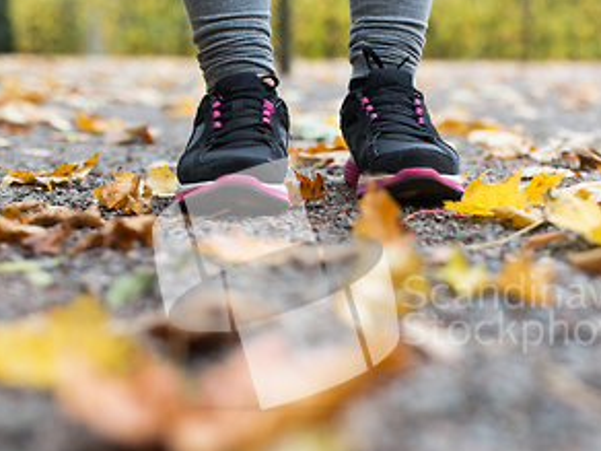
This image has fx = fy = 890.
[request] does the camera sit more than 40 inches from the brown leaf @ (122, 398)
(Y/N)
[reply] N
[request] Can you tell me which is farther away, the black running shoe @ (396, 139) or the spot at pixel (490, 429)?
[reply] That's the black running shoe @ (396, 139).
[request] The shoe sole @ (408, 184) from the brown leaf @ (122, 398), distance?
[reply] approx 14.8 inches
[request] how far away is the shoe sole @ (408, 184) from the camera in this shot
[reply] That's 28.8 inches.
